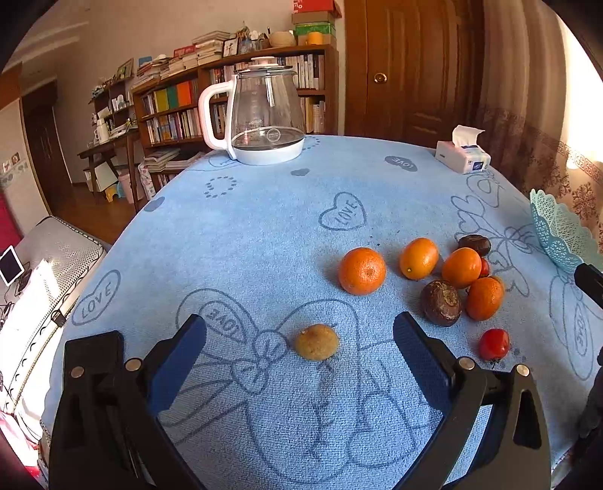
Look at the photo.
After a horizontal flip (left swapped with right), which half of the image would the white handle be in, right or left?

Right

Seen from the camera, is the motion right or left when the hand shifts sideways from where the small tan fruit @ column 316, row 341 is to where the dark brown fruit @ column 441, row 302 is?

Right

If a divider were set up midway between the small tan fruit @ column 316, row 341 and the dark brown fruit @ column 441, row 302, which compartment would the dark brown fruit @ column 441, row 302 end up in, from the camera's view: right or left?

Right

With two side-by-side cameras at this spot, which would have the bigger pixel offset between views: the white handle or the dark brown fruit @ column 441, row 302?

The dark brown fruit

